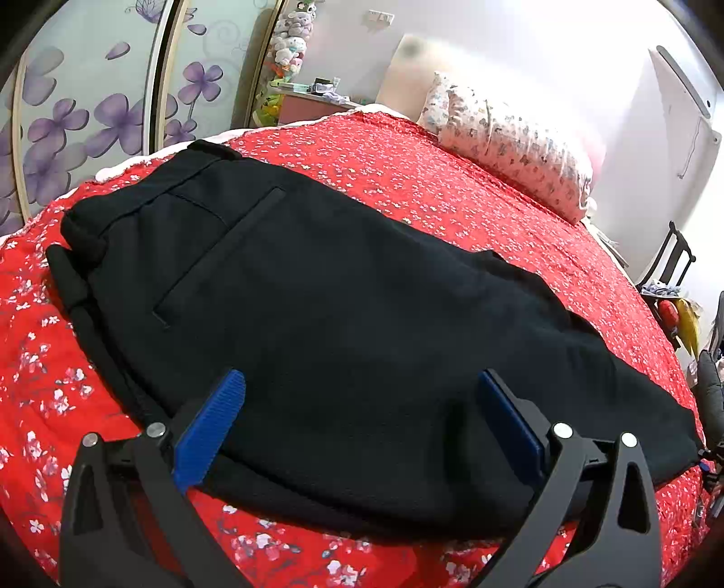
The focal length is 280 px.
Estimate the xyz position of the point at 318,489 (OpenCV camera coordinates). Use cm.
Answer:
(-1.5, 6.8, 8.0)

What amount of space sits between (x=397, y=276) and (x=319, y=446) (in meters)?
0.111

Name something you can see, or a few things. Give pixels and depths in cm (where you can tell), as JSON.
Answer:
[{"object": "floral pillow", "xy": [512, 149], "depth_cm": 81.6}, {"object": "bed", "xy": [453, 190]}, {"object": "black pants", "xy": [344, 317], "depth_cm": 13.5}]

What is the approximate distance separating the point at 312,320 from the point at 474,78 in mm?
1755

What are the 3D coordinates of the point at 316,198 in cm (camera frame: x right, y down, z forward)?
(-3.3, -7.3, 19.6)

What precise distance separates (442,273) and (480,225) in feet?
0.923

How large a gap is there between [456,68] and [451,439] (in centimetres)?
178.9

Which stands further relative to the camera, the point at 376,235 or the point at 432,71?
the point at 432,71

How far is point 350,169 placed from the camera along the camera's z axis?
38.0 centimetres

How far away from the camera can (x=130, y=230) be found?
0.360ft

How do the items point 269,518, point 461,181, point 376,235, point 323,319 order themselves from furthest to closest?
point 461,181 > point 376,235 > point 323,319 > point 269,518

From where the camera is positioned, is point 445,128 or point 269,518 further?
point 445,128

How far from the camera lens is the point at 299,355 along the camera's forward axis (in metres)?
0.114

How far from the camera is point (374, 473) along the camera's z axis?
8.9 cm

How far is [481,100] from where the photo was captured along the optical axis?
83.4 cm

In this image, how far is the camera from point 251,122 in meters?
1.525

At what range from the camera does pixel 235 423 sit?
90 millimetres

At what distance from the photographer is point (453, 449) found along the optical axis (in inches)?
4.06
